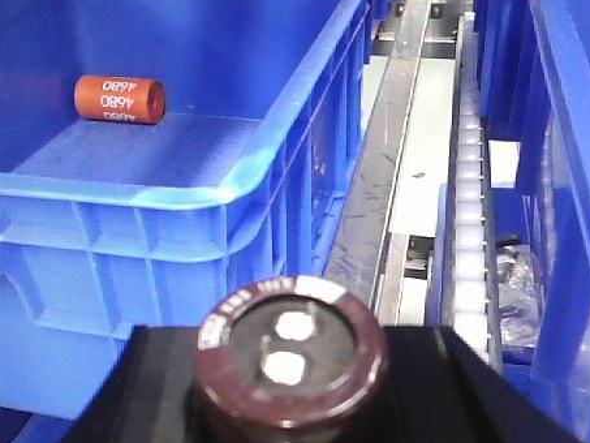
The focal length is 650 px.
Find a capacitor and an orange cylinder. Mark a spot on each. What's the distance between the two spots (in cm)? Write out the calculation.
Capacitor: at (291, 357), depth ~ 9.4 cm
Orange cylinder: at (121, 100), depth ~ 67.1 cm
Offset across the image ~ 21.5 cm
Depth offset = 67.1 - 9.4 = 57.7 cm
Total distance = sqrt(offset across the image**2 + depth offset**2) = sqrt(21.5**2 + 57.7**2) = 61.6 cm
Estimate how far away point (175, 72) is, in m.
0.69
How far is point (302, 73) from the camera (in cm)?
36.2
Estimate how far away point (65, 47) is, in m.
0.66
